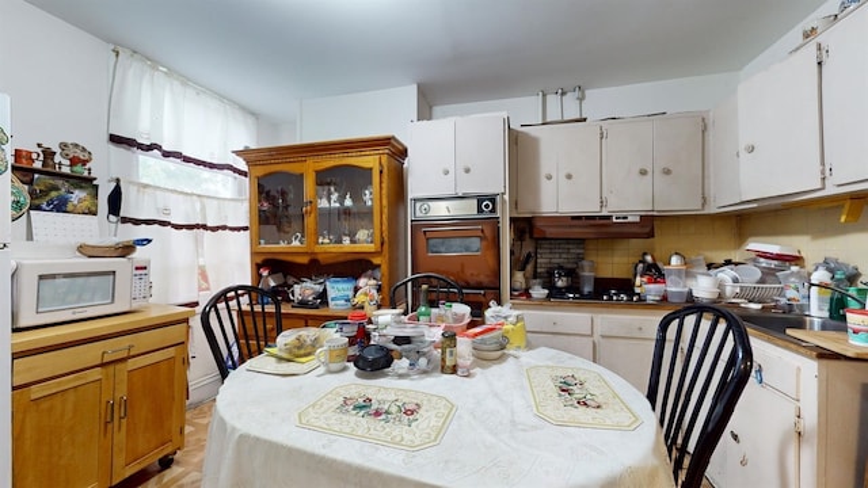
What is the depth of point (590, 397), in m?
0.91
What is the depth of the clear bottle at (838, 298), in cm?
153.2
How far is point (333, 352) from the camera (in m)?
1.10
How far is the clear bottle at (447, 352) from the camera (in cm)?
108.7
